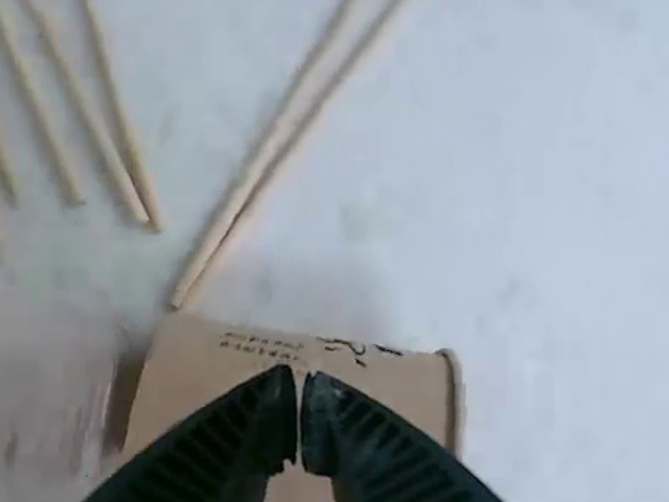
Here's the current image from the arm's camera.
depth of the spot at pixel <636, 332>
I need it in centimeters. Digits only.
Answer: 28.3
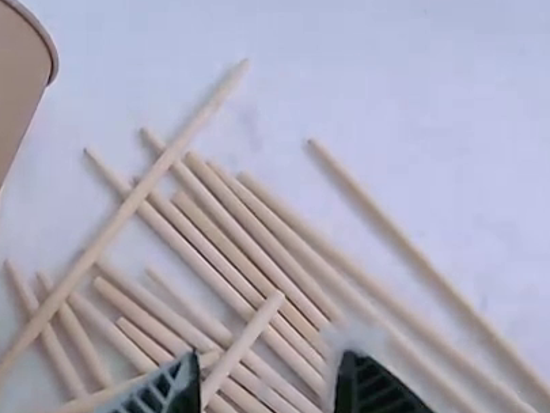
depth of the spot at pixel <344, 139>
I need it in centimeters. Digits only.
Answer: 24.1
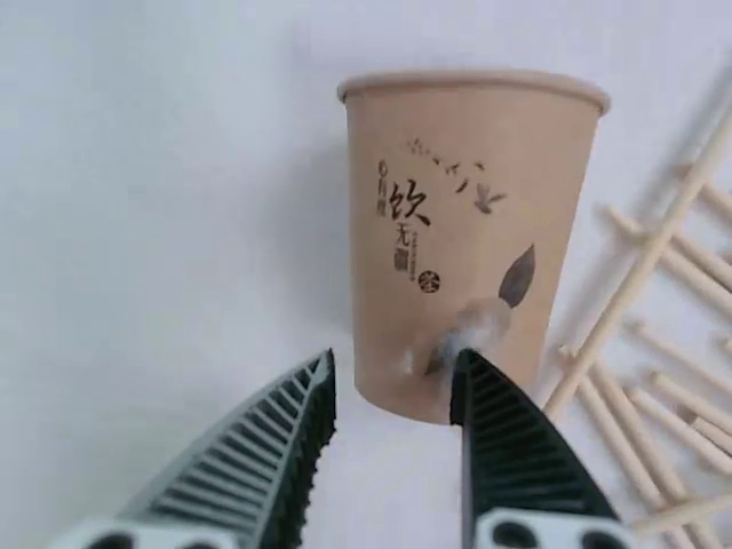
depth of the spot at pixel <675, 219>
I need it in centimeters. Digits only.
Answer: 17.5
